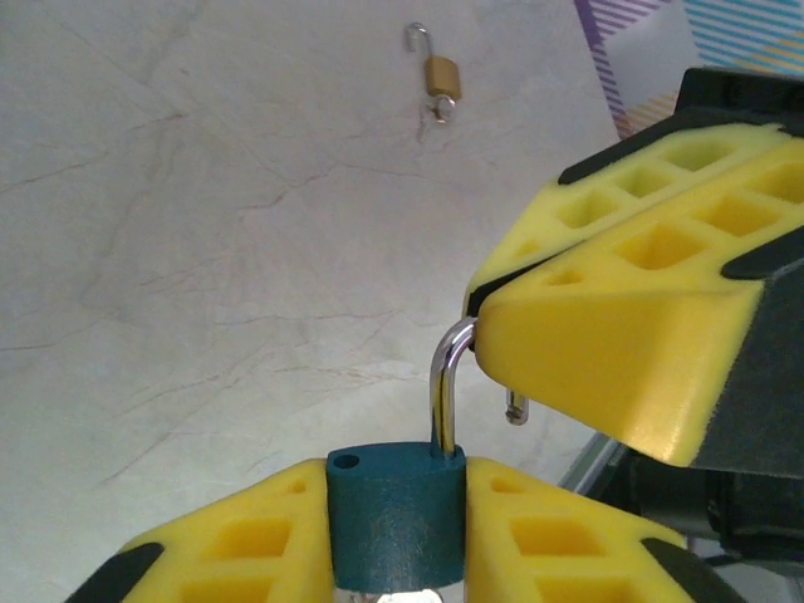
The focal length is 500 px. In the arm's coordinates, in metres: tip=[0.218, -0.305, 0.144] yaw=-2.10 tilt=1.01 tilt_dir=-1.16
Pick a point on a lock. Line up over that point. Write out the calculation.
Lock: pixel (397, 493)
Going straight down, the gripper lands at: (399, 489)
Error right in the image ~ -0.007 m
Error up in the image ~ 0.000 m
Image right, in the arm's axes = (cos(yaw), sin(yaw)) = (cos(-2.10), sin(-2.10)) = (-0.505, -0.863)
Image up, in the arm's axes = (-sin(yaw), cos(yaw)) = (0.863, -0.505)
Move = error right * image right + error up * image up = -0.007 * (-0.505, -0.863) + 0.000 * (0.863, -0.505) = (0.004, 0.006) m
Goal = tip + move = (0.218, -0.305) + (0.004, 0.006) = (0.222, -0.299) m
Length of the move = sqrt(0.004**2 + 0.006**2) = 0.007 m
Lined up to begin with (within 0.02 m)? 0.007 < 0.02, so yes
